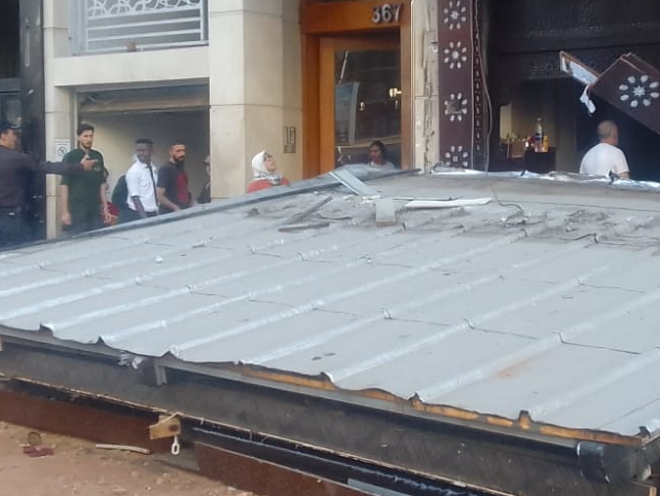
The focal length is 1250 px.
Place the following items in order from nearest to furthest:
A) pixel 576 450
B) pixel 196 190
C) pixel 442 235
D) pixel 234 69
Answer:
pixel 576 450
pixel 442 235
pixel 234 69
pixel 196 190

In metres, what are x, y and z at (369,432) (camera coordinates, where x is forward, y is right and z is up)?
(4.34, 0.14, -0.64)

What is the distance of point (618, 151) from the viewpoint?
33.5ft

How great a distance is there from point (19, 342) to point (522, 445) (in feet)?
9.34

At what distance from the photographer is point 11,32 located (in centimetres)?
1797

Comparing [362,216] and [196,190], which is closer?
[362,216]

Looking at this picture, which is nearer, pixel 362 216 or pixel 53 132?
pixel 362 216

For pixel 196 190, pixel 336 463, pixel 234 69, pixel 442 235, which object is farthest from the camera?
pixel 196 190

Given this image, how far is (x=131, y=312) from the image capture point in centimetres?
552

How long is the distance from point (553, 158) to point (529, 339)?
7.99 meters

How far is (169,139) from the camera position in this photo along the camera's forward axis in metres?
15.0

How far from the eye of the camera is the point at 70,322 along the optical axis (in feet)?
18.0

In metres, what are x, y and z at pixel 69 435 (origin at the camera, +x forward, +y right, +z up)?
(6.64, -1.33, -0.96)

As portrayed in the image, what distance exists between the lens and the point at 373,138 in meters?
13.5

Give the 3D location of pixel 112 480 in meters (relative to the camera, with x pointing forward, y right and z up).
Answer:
(5.95, -0.99, -1.07)

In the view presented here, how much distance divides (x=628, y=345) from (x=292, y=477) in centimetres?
174

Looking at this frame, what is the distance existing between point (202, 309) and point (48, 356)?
0.81 meters

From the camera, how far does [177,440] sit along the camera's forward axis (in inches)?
233

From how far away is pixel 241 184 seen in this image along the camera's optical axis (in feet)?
41.1

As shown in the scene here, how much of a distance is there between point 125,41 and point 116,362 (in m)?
9.34

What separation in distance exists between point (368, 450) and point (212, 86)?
891 centimetres

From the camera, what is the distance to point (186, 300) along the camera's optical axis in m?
5.59
